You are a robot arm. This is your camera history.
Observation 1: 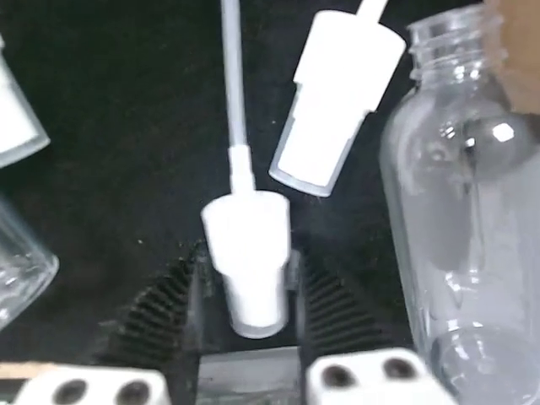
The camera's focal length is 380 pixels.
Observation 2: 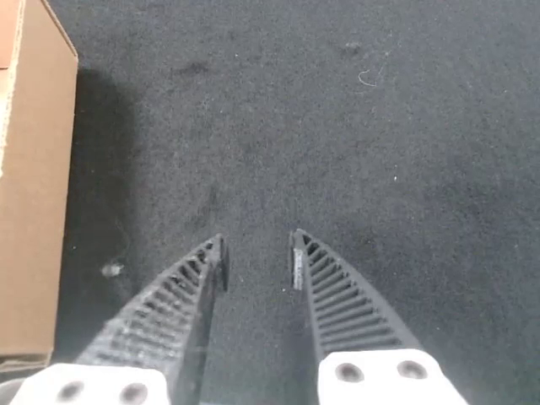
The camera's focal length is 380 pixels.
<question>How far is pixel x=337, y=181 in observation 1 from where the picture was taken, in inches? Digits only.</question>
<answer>5</answer>
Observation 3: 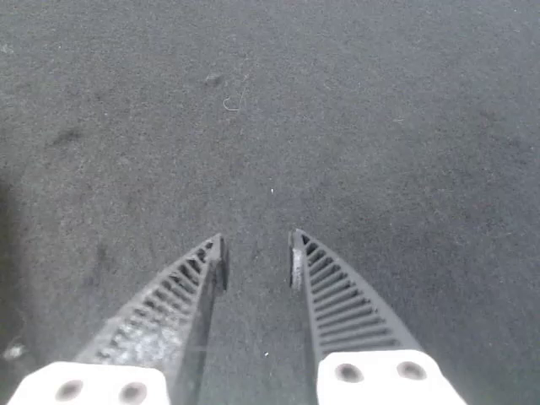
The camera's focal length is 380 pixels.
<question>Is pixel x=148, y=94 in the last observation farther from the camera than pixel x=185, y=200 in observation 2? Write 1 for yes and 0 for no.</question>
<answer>1</answer>
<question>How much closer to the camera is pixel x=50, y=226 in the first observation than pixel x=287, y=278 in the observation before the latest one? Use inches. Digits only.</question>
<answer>2</answer>
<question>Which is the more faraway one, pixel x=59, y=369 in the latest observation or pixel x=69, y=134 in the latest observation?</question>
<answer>pixel x=69, y=134 in the latest observation</answer>
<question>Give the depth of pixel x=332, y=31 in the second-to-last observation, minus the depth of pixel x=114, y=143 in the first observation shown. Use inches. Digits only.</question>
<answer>4</answer>
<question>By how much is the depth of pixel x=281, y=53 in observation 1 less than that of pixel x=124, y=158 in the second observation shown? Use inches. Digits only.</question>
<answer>3</answer>
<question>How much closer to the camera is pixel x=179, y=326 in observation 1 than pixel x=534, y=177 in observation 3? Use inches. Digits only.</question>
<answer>4</answer>
